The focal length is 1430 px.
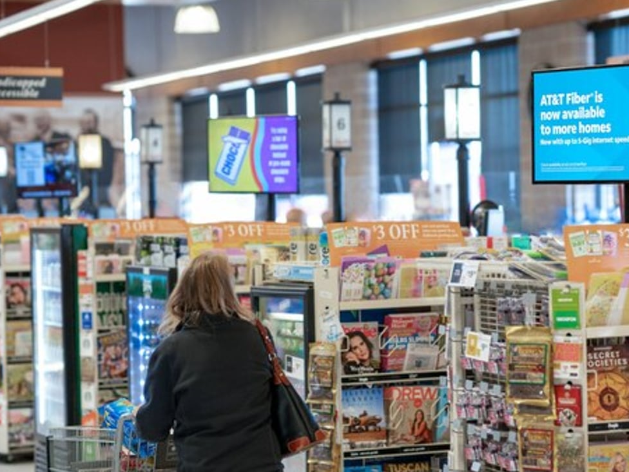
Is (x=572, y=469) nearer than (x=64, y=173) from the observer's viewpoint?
Yes

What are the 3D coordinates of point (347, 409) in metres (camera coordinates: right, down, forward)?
(0.16, 0.84, 6.92)

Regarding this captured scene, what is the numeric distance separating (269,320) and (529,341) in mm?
2053

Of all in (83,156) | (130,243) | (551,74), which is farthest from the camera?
(83,156)

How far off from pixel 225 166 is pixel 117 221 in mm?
1468

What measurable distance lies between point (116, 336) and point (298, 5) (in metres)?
10.5

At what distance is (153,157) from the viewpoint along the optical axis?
19.1 m

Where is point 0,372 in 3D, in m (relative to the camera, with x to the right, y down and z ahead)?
(-2.46, 1.07, 11.21)

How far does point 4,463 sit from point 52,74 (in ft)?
28.8

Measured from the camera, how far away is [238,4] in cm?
2175

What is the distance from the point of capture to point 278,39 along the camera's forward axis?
2051 centimetres

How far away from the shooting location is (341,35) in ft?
46.7

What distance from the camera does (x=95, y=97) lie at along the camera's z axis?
26564 mm

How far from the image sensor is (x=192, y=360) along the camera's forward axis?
507 centimetres

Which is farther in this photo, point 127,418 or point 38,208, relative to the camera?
point 38,208

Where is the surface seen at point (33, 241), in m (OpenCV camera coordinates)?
(-2.08, 0.04, 10.59)

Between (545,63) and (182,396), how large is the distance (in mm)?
11347

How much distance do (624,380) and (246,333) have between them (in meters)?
1.53

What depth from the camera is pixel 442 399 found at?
7.01 m

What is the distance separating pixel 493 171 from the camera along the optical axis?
17313 mm

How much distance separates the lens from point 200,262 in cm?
516

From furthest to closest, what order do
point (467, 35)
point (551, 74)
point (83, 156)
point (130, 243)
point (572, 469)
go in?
point (83, 156)
point (467, 35)
point (130, 243)
point (551, 74)
point (572, 469)

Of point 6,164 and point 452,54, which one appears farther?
point 6,164
